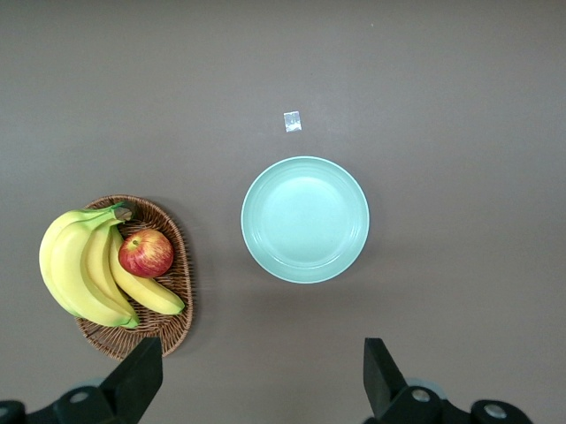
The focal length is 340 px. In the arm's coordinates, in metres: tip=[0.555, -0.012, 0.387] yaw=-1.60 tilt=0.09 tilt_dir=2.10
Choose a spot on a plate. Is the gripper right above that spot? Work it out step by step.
Plate: pixel (305, 212)
Where the gripper would land: (297, 222)
Offset right in the image: about 0.013 m
Offset up in the image: about 0.015 m
Image right, in the arm's axes = (cos(yaw), sin(yaw)) = (cos(-1.60), sin(-1.60)) = (-0.029, -1.000)
Image up, in the arm's axes = (-sin(yaw), cos(yaw)) = (1.000, -0.029)
Move = offset right * image right + offset up * image up = 0.013 * (-0.029, -1.000) + 0.015 * (1.000, -0.029) = (0.015, -0.013) m
New position = tip + move = (0.555, -0.012) + (0.015, -0.013) = (0.570, -0.025) m
Length of the move = sqrt(0.015^2 + (-0.013)^2) = 0.01985 m
Lined up (within 0.02 m)? 0.01985 < 0.02, so yes
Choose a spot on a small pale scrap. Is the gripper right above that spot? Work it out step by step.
Small pale scrap: pixel (292, 117)
Where the gripper would land: (297, 222)
Offset right in the image: about -0.006 m
Offset up in the image: about 0.165 m
Image right, in the arm's axes = (cos(yaw), sin(yaw)) = (cos(-1.60), sin(-1.60)) = (-0.029, -1.000)
Image up, in the arm's axes = (-sin(yaw), cos(yaw)) = (1.000, -0.029)
Move = offset right * image right + offset up * image up = -0.006 * (-0.029, -1.000) + 0.165 * (1.000, -0.029) = (0.165, 0.001) m
New position = tip + move = (0.555, -0.012) + (0.165, 0.001) = (0.720, -0.011) m
Length of the move = sqrt(0.165^2 + 0.001^2) = 0.165 m
Lined up (within 0.02 m)? 0.165 >= 0.02, so no
